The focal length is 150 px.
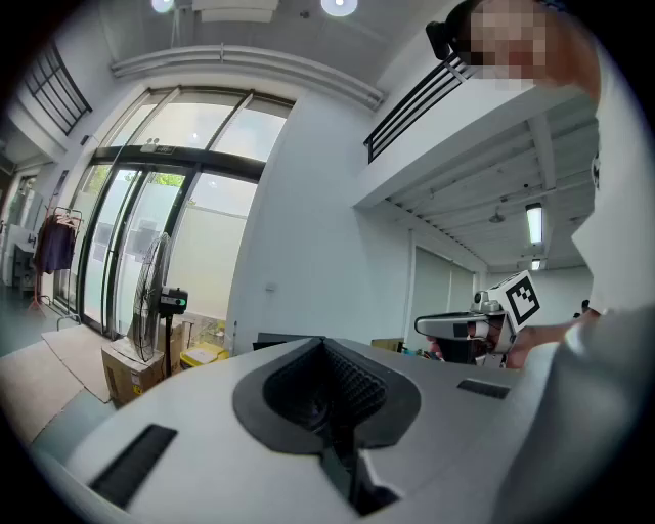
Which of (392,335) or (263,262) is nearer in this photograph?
(263,262)

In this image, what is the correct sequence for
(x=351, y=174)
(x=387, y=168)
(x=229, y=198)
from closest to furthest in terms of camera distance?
(x=387, y=168) → (x=229, y=198) → (x=351, y=174)

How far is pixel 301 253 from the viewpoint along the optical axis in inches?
63.57

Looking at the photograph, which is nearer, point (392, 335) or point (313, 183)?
point (313, 183)

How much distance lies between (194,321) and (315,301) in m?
1.323

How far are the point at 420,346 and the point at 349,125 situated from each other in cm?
402.6

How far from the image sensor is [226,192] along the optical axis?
5.422 feet

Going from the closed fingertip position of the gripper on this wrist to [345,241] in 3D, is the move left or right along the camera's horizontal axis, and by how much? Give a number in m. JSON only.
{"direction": "right", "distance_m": 0.226}

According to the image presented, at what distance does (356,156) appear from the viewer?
2.050 metres

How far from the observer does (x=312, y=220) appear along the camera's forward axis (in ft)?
5.553

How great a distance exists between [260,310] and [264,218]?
3.015 feet

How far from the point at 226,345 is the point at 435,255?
370.3cm

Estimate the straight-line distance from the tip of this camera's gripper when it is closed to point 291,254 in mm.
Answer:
1514

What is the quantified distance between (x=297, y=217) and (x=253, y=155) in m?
1.233

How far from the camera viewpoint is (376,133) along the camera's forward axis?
78.09 inches

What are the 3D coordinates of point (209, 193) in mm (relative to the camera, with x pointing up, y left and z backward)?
(874, 1440, -1568)

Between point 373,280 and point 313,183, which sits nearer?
point 313,183

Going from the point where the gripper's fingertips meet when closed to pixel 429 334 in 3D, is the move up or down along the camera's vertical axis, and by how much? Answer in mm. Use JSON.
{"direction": "down", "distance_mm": 52}

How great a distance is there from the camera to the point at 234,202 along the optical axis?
66.33 inches

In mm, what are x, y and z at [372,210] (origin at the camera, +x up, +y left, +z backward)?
(739, -630, -2014)

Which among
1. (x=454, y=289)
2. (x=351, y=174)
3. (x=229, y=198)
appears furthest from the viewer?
(x=454, y=289)

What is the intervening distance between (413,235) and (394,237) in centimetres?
49.2

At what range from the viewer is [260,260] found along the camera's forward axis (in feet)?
4.762

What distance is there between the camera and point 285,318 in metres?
1.492

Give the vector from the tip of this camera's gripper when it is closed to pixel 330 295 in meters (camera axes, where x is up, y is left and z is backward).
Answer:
(-0.290, -0.039, -1.593)

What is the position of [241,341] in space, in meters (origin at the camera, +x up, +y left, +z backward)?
(-0.743, 0.816, -1.305)

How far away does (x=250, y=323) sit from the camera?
1.358 metres
